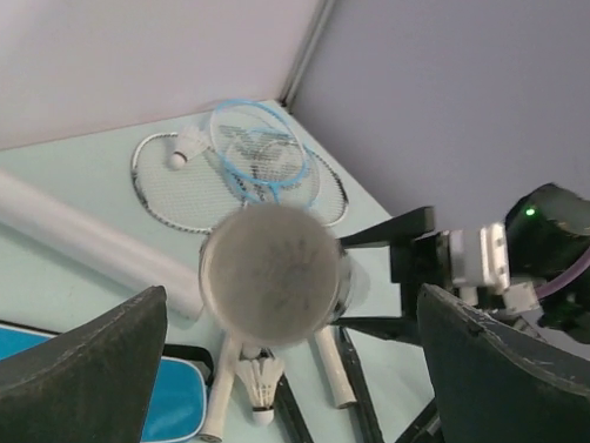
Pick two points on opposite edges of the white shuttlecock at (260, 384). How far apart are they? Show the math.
Real size ≈ 8.3 cm
Opposite edges: (260, 358), (260, 424)
Size in the image = 424 − 358 = 66 px
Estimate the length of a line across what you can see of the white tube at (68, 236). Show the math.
Real size ≈ 5.7 cm
Opposite edges: (61, 251), (81, 213)
Size in the image = √((81 − 61)² + (251 − 213)²) = 43 px
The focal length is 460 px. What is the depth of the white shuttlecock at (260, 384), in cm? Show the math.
Depth = focal length × real size / size in the image = 460 × 8.3 / 66 = 57.8 cm
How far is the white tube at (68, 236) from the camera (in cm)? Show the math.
Depth = focal length × real size / size in the image = 460 × 5.7 / 43 = 61.0 cm
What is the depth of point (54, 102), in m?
0.713
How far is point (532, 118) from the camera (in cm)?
78.6
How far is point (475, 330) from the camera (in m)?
0.102
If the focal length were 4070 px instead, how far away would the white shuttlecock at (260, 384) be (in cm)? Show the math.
Depth = focal length × real size / size in the image = 4070 × 8.3 / 66 = 511.8 cm
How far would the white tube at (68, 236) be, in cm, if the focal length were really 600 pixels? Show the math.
Depth = focal length × real size / size in the image = 600 × 5.7 / 43 = 79.5 cm
